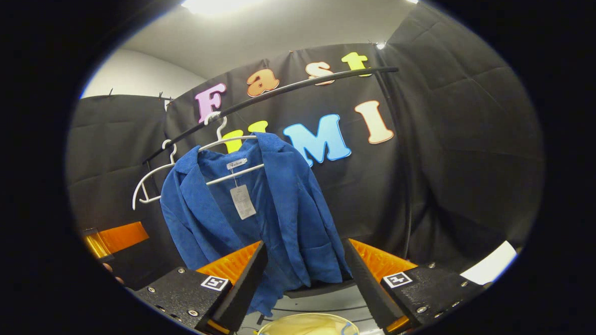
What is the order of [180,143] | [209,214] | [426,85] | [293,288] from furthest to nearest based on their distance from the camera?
[180,143], [426,85], [293,288], [209,214]

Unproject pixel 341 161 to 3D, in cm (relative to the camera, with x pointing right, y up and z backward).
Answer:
(24.5, 3.6, -88.1)

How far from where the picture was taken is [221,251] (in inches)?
11.32

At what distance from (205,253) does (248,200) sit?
0.18 metres

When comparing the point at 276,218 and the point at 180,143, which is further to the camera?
the point at 180,143

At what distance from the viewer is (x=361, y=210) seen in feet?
2.78

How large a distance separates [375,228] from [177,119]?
1595 mm

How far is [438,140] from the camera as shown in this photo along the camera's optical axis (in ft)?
1.95

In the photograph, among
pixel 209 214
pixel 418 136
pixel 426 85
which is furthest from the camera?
pixel 418 136

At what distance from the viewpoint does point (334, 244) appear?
0.41 meters

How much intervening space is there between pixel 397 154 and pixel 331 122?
1.518 feet

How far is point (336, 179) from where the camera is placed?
34.54 inches

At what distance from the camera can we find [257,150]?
38.7 cm

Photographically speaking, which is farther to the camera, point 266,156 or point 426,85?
point 426,85

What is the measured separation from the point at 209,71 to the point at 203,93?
1.59 metres

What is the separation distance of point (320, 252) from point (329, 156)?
606 mm

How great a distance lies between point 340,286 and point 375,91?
1.56 metres

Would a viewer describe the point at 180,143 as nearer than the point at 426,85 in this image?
No

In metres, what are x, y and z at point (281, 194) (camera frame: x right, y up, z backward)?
(-0.035, -0.066, -0.346)

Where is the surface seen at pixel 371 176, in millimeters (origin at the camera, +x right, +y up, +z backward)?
(419, -58, -854)

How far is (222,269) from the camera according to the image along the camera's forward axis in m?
0.08

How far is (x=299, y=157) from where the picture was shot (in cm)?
38.2

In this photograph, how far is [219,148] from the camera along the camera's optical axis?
926 mm
